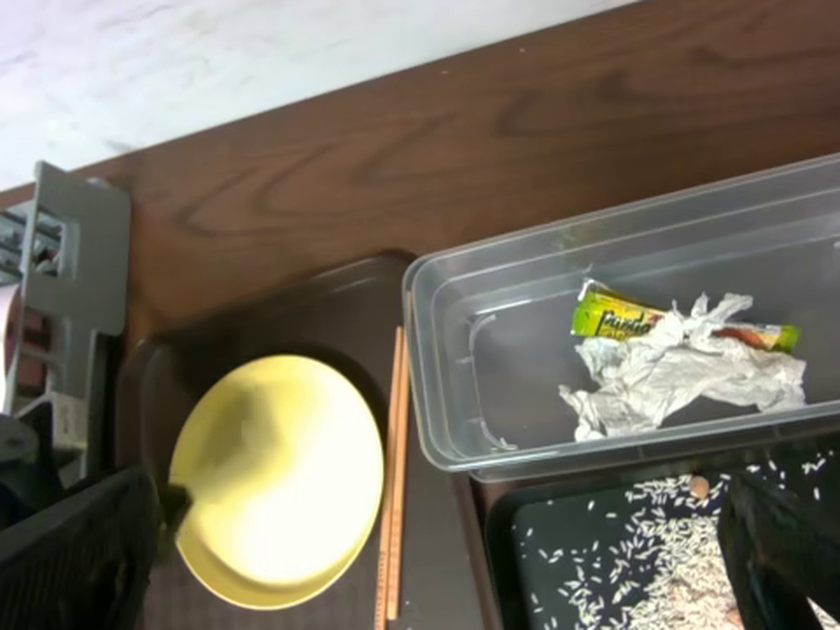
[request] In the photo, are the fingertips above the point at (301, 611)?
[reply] Yes
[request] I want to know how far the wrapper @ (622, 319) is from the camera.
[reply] 38.2 centimeters
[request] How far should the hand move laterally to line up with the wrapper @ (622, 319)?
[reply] Right: 12.6 centimeters
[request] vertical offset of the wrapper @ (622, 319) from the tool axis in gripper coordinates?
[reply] Down: 9.2 centimeters
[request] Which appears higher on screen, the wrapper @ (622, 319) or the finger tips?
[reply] The wrapper @ (622, 319)
